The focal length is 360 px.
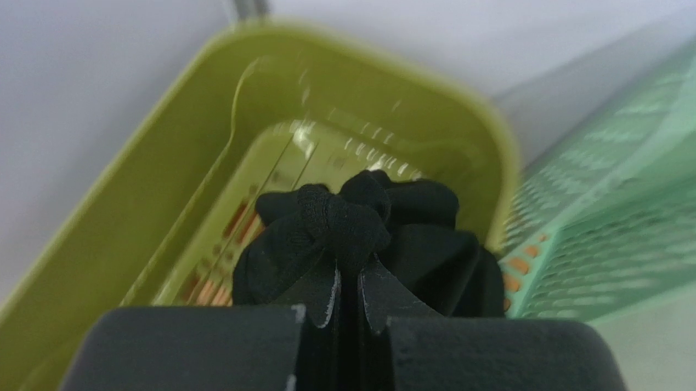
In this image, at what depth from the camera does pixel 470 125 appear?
298 millimetres

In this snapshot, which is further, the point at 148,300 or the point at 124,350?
the point at 148,300

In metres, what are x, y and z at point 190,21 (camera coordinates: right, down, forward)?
(-0.137, -0.152, 0.311)

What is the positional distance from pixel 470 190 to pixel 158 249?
30.0 centimetres

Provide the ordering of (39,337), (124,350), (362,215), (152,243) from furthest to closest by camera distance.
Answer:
(152,243) > (39,337) > (362,215) > (124,350)

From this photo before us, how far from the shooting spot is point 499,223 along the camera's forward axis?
0.847 feet

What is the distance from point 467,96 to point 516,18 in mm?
78

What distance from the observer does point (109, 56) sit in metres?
0.26

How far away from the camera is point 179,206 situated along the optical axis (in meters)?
0.35

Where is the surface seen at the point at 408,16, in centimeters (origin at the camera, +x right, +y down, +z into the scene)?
(5.6, -16.5, 32.6)

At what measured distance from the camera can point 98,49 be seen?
253 mm

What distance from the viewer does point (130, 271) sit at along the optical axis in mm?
319

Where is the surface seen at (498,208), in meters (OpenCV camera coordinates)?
(0.113, 0.010, 0.264)

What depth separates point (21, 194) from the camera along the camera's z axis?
0.25 m

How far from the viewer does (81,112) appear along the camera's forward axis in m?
0.26

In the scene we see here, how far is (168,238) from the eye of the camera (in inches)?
13.85

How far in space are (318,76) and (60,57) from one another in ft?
0.64

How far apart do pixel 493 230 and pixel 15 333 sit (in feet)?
1.10

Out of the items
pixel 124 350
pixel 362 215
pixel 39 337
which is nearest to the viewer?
pixel 124 350

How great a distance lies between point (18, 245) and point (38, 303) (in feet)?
0.17

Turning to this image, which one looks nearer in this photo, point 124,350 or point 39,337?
point 124,350

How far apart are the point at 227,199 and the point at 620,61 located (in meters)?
0.40

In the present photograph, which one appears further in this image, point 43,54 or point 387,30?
point 387,30
